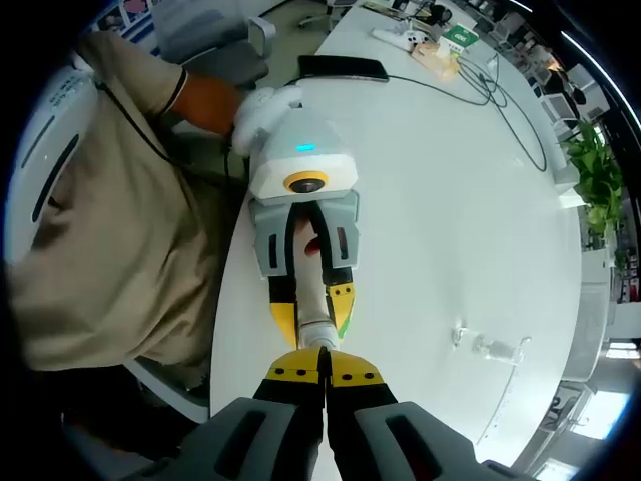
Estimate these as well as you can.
How far does the camera sit from point (468, 234)?
It's 11.0 inches away.
Is point (275, 102) nearer to the point the photo was taken from than point (266, 354)? Yes or no?
Yes.
What distance separates point (405, 234) from the camera?
10.3 inches.
Would point (365, 276) be more than 4.6 inches from the camera in this shot? Yes or no?
Yes.
What depth would a depth sensor at the camera report for point (467, 227)?
11.1 inches.
depth from camera for point (405, 208)
Roughly 10.5 inches from the viewpoint.
